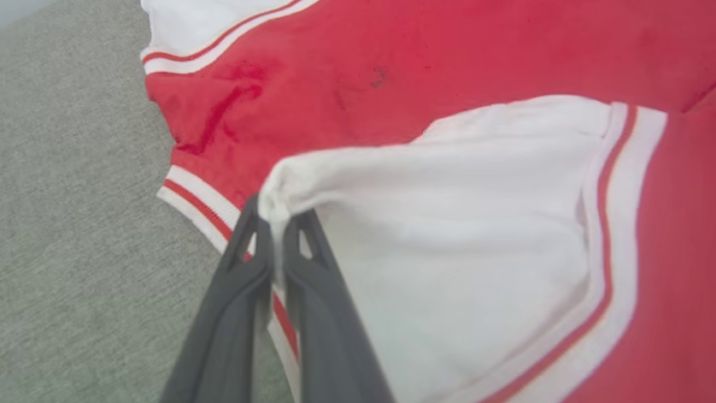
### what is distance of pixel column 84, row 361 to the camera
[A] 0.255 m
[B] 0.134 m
[B] 0.134 m

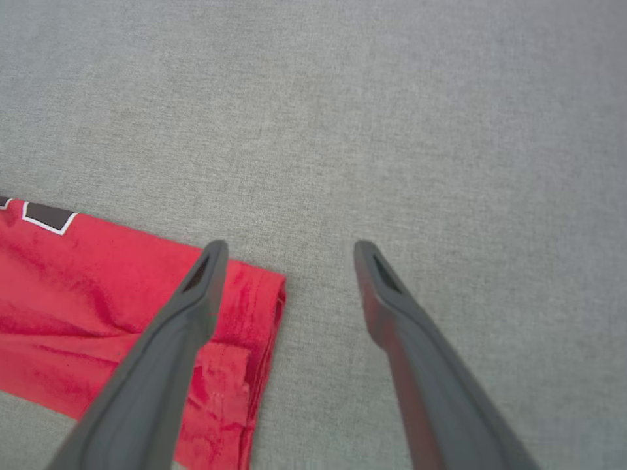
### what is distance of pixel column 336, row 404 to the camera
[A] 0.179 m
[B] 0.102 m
[A] 0.179 m

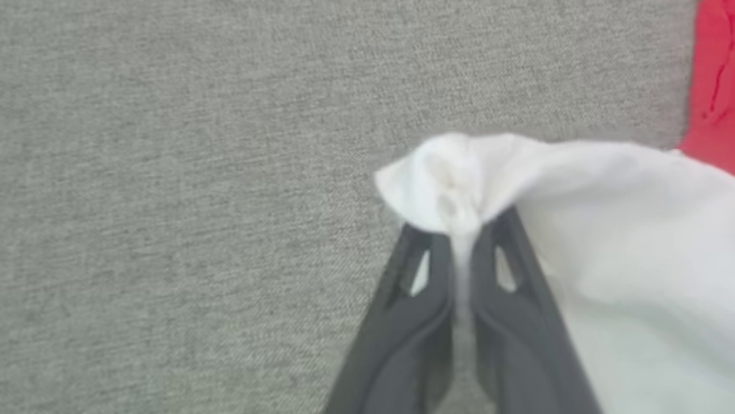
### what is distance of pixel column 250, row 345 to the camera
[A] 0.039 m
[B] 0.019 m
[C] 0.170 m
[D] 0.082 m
[C] 0.170 m

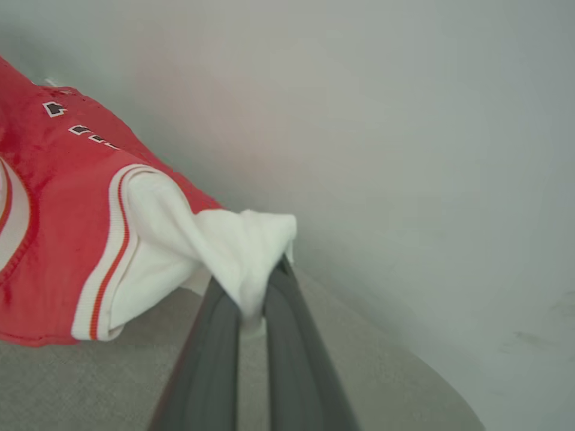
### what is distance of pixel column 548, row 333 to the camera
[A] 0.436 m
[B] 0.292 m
[A] 0.436 m

